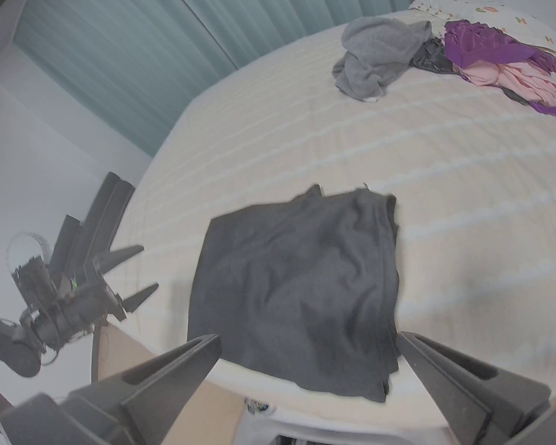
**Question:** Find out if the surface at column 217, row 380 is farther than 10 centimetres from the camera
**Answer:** yes

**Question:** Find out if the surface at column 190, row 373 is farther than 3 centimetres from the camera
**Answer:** yes

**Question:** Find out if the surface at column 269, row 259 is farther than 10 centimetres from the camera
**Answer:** yes

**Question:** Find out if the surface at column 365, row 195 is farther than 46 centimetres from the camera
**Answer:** no

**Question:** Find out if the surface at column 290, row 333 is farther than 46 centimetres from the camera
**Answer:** no

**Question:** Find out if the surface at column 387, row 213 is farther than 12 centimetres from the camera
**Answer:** yes

